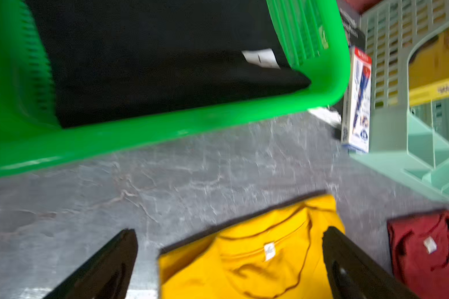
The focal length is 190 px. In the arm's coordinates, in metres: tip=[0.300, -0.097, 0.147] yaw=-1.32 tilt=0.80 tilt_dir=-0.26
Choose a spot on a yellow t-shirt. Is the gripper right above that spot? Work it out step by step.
Yellow t-shirt: pixel (225, 267)
Spot straight below the gripper: (174, 200)
Offset right in the image ~ 0.064 m
Offset up in the image ~ -0.074 m
Image right, in the arm's axes = (cos(yaw), sin(yaw)) = (cos(-1.32), sin(-1.32)) = (0.248, -0.969)
Image up, in the arm's axes = (-sin(yaw), cos(yaw)) = (0.969, 0.248)
Move = offset right * image right + offset up * image up = 0.064 * (0.248, -0.969) + (-0.074) * (0.969, 0.248) = (-0.056, -0.080) m
Target = tip + move = (0.300, -0.097) + (-0.056, -0.080) = (0.244, -0.177) m
Length of the move = sqrt((-0.056)**2 + (-0.080)**2) = 0.098 m
Lined up (within 0.02 m)? 0.098 >= 0.02, so no
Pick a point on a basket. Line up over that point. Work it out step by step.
Basket: pixel (5, 117)
Spot straight below the gripper: (174, 200)
Offset right in the image ~ -0.134 m
Offset up in the image ~ 0.067 m
Image right, in the arm's axes = (cos(yaw), sin(yaw)) = (cos(-1.32), sin(-1.32)) = (0.248, -0.969)
Image up, in the arm's axes = (-sin(yaw), cos(yaw)) = (0.969, 0.248)
Move = offset right * image right + offset up * image up = -0.134 * (0.248, -0.969) + 0.067 * (0.969, 0.248) = (0.032, 0.146) m
Target = tip + move = (0.300, -0.097) + (0.032, 0.146) = (0.332, 0.049) m
Length of the move = sqrt(0.032**2 + 0.146**2) = 0.149 m
Lined up to begin with (within 0.02 m)? 0.149 >= 0.02, so no
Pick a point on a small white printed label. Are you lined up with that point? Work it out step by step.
Small white printed label: pixel (262, 58)
Spot straight below the gripper: (174, 200)
Offset right in the image ~ 0.103 m
Offset up in the image ~ 0.172 m
Image right, in the arm's axes = (cos(yaw), sin(yaw)) = (cos(-1.32), sin(-1.32)) = (0.248, -0.969)
Image up, in the arm's axes = (-sin(yaw), cos(yaw)) = (0.969, 0.248)
Move = offset right * image right + offset up * image up = 0.103 * (0.248, -0.969) + 0.172 * (0.969, 0.248) = (0.192, -0.057) m
Target = tip + move = (0.300, -0.097) + (0.192, -0.057) = (0.492, -0.154) m
Length of the move = sqrt(0.192**2 + (-0.057)**2) = 0.200 m
Lined up (within 0.02 m)? 0.200 >= 0.02, so no
